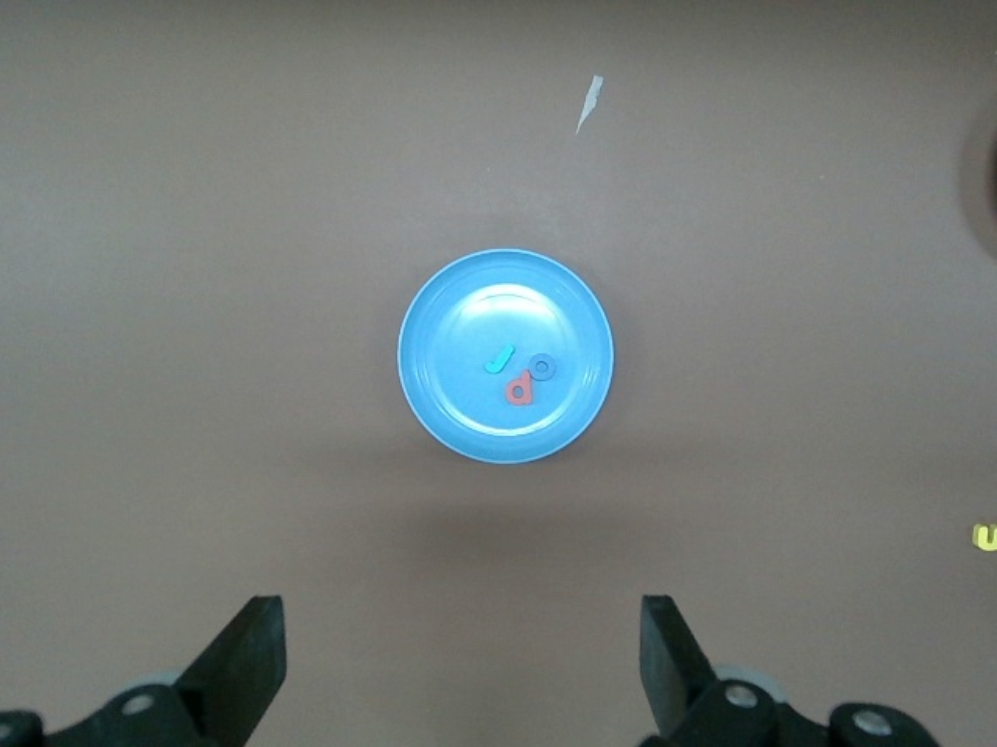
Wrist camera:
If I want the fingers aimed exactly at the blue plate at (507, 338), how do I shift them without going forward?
1.3cm right, 6.6cm up.
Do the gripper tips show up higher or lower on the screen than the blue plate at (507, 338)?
Lower.
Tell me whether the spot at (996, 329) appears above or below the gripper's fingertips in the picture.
Above.
